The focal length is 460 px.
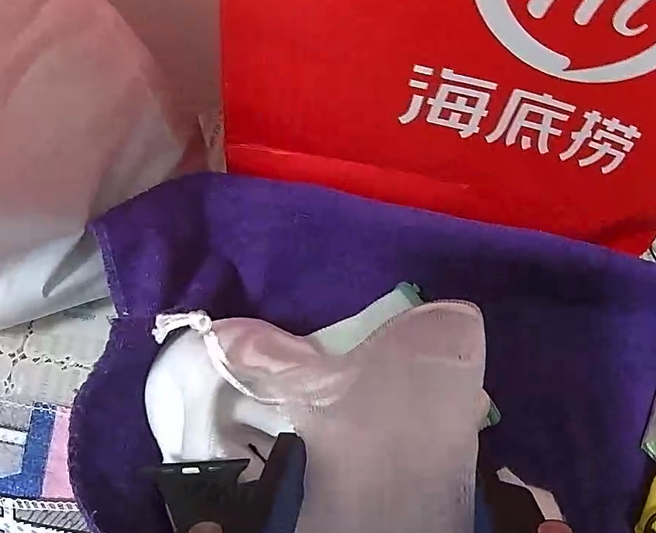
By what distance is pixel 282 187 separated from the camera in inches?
7.33

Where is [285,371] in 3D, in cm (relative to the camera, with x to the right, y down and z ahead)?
(-1.3, 3.1, 13.2)

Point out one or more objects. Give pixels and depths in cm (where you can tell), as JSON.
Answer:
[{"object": "sheer pink drawstring pouch", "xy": [394, 506]}, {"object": "red Haidilao bag", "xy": [461, 1], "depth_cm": 11.9}, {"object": "purple towel", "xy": [573, 305], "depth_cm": 20.8}]

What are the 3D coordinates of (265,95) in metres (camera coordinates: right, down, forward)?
(-0.024, -0.063, 0.159)

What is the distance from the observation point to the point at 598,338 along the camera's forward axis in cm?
20.1

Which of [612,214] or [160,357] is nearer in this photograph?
[160,357]

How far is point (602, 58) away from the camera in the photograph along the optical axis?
0.125 metres

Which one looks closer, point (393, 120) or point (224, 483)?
point (224, 483)

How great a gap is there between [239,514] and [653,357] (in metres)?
0.228

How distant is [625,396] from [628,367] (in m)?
0.017

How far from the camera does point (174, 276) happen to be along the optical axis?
0.519 ft

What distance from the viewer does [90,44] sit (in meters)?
0.125

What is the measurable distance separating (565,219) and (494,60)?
0.092 m

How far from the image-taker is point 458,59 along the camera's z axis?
0.449 feet

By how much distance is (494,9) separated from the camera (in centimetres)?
11.9

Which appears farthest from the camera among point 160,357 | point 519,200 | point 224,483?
point 519,200

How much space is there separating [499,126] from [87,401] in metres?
0.165

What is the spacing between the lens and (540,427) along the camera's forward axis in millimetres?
174
